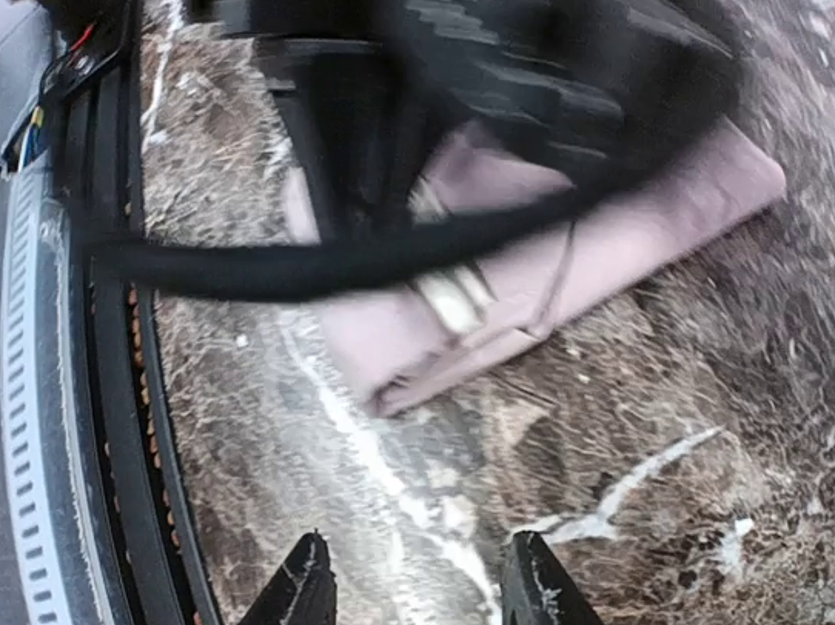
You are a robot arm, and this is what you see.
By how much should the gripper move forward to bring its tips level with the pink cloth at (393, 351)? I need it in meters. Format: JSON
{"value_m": 0.079}
